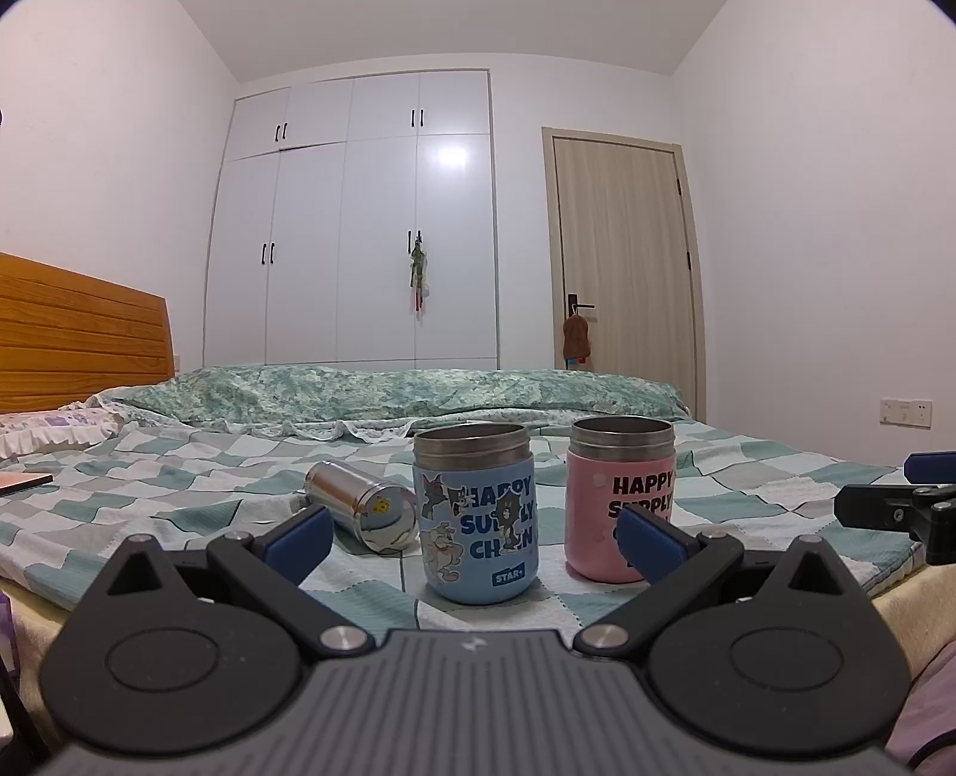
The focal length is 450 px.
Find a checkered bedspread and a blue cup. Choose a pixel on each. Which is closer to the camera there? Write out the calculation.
Checkered bedspread: at (180, 478), depth ≈ 58.5 cm
Blue cup: at (475, 514), depth ≈ 26.3 cm
Depths: 26.3 < 58.5
Answer: blue cup
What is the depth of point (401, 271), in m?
2.303
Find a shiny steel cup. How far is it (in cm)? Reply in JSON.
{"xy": [362, 505], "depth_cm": 36.3}
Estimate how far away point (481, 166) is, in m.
2.298
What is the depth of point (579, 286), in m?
2.341
